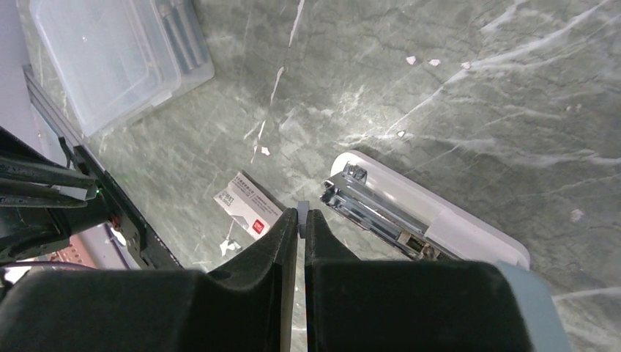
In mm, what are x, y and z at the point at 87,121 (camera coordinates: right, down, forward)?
(-223, -52, 307)

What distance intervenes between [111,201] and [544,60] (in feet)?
1.722

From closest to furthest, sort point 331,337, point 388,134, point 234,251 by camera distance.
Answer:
point 331,337
point 388,134
point 234,251

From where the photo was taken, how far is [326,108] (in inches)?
7.25

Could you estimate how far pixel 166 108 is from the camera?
0.298 m

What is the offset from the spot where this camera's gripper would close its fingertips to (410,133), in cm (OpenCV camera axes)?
(5.3, -3.9, 0.8)

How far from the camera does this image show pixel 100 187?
47.3 centimetres

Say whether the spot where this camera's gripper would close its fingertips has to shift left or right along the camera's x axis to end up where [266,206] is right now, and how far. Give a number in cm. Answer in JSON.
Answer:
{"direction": "left", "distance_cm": 3.1}

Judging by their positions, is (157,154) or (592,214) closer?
(592,214)

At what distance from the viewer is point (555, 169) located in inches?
4.91

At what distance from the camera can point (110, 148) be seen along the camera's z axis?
0.432 metres

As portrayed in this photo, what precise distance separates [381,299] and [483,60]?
12.8 cm

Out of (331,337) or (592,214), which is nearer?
(331,337)

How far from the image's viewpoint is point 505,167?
0.445 feet

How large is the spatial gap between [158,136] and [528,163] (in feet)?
1.051

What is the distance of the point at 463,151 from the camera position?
14.4 centimetres

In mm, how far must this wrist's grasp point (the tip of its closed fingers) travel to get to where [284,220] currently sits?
29

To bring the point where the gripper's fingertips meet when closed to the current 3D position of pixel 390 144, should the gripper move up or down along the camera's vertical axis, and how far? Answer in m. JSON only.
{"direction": "up", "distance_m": 0.034}

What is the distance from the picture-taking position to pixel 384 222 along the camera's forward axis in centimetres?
15.3

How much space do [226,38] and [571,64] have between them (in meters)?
0.191

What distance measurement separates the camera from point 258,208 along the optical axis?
0.236 m

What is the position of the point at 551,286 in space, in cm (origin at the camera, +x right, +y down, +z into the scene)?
(10.5, 5.0, 14.0)

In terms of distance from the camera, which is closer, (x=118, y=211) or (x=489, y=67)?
(x=489, y=67)

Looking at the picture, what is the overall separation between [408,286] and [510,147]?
12.6 cm

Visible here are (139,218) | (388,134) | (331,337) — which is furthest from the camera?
(139,218)

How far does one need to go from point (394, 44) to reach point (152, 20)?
0.155 meters

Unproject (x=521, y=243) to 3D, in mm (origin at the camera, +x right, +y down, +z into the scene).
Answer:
(92, 31, 142)
